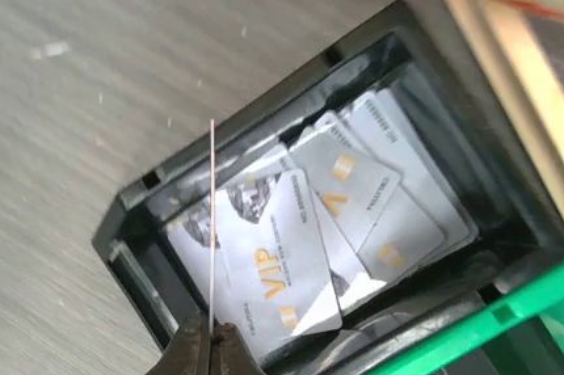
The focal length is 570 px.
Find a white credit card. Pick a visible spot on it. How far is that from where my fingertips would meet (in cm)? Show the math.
Where the fingertips would meet: pixel (211, 330), depth ≈ 14.9 cm
White credit card: pixel (354, 185), depth ≈ 28.1 cm
Ahead = object depth - fingertip depth = 28.1 - 14.9 = 13.2 cm
Right of the fingertips ≈ 6.8 cm
Down from the fingertips ≈ -5.6 cm
Distance = sqrt(ahead^2 + right^2 + down^2) = sqrt(13.2^2 + 6.8^2 + (-5.6)^2) = 15.9 cm
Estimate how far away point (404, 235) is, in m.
0.277
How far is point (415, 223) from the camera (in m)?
0.275
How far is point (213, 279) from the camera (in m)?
0.305
